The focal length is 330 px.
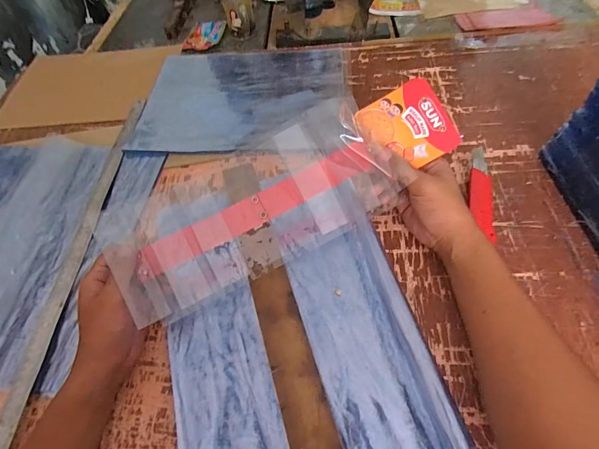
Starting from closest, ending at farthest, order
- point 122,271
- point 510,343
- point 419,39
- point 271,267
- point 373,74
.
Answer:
point 510,343
point 122,271
point 271,267
point 373,74
point 419,39

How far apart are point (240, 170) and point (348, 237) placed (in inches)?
7.93

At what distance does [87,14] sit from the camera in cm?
135.4

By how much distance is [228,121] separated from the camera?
1.864 feet

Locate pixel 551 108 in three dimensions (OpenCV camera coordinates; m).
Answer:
(0.402, -0.185, 0.525)

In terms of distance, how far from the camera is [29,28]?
1.142 meters

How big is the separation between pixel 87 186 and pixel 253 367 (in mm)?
389

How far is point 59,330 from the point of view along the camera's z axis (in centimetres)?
40.5

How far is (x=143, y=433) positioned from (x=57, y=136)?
48.9 centimetres

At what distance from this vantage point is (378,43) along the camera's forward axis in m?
0.677

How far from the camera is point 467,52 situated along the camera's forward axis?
2.065ft

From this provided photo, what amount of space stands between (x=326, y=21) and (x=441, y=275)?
0.676m

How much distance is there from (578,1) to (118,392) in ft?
3.674

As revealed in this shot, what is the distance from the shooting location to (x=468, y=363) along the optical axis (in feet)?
1.133

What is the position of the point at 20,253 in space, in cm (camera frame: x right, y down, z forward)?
(-38.8, 4.0, 45.7)

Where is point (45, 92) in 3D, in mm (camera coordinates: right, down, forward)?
(-518, -269, 671)

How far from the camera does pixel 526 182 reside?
0.456 m

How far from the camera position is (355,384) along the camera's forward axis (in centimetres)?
33.7

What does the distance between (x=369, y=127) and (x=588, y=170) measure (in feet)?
0.876

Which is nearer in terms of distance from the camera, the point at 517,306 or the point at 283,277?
the point at 517,306

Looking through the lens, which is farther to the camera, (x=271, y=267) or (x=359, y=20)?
(x=359, y=20)

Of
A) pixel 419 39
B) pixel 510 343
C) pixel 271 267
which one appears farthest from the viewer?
pixel 419 39

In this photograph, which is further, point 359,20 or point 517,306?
point 359,20
